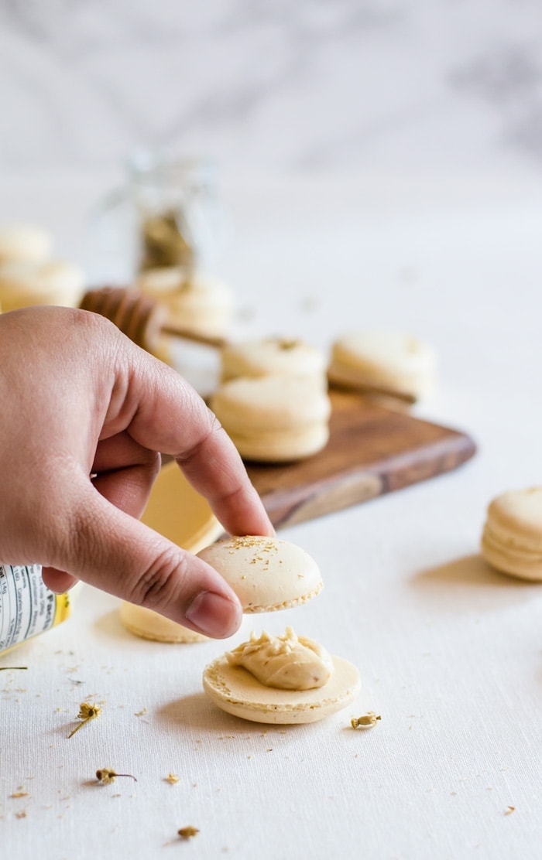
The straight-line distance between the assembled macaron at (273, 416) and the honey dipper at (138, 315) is 8.7 cm.
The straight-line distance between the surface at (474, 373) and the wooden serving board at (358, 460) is 16.7 cm.
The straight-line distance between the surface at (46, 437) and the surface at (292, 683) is 10.5 cm.
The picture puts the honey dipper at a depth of 61.8 cm.
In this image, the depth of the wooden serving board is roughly 57.9 cm.
